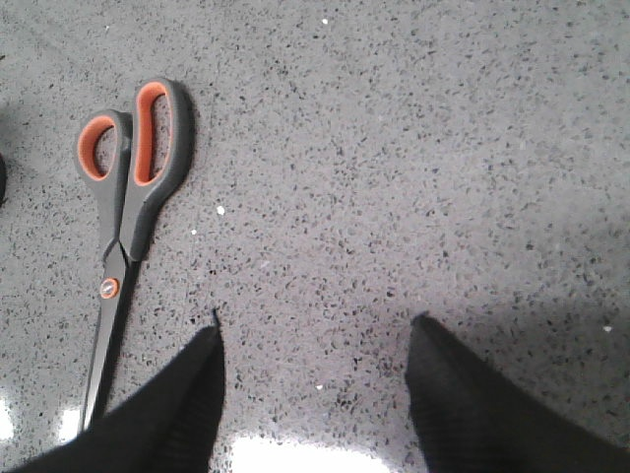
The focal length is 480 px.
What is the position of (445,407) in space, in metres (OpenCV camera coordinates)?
(0.023, 0.033, 0.089)

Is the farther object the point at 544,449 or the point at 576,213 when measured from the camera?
the point at 576,213

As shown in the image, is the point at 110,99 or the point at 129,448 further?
the point at 110,99

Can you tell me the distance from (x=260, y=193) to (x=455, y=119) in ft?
0.317

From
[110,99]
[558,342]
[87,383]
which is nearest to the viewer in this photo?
[558,342]

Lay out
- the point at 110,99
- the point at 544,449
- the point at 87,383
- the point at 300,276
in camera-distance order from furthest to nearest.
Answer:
the point at 110,99 > the point at 87,383 > the point at 300,276 > the point at 544,449

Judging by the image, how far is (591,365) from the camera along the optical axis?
0.162 meters

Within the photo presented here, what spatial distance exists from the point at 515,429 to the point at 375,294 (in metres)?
0.129

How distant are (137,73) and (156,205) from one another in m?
0.099

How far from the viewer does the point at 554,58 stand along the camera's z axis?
198 millimetres

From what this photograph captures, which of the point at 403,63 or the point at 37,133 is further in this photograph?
the point at 37,133

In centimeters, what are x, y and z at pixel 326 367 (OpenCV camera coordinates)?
(0.3, 5.8, 19.8)

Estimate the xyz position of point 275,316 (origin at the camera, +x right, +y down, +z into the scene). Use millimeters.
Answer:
(-19, 40, 213)

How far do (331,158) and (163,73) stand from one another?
13.2 cm

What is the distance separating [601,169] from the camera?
179mm

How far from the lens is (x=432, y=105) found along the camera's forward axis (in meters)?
0.214

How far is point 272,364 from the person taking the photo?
0.208 meters

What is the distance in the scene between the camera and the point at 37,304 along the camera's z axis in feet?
0.899

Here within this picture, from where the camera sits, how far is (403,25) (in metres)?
0.232

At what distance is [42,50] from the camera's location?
0.348m

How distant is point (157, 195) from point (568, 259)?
191 millimetres

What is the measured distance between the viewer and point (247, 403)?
8.14 inches

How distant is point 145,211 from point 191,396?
0.183m
